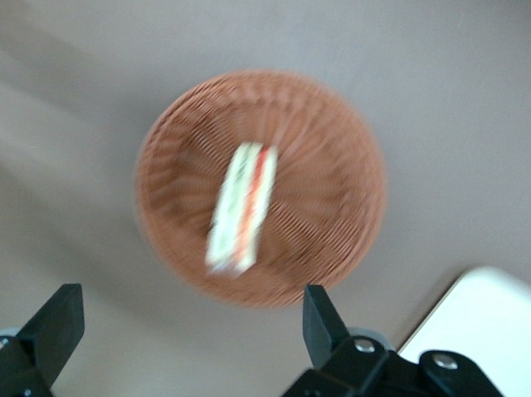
For a straight-on approach to the basket at pixel (165, 130), shift the end effector 5 cm to the left and 5 cm up.
To line up with the wrapped sandwich wedge at pixel (243, 209), the gripper must shift right.
The distance from the camera to the basket at pixel (165, 130) is 44 cm.
In the pointing direction, the distance still to close between the jaws and the wrapped sandwich wedge at pixel (243, 209) is 25 cm.
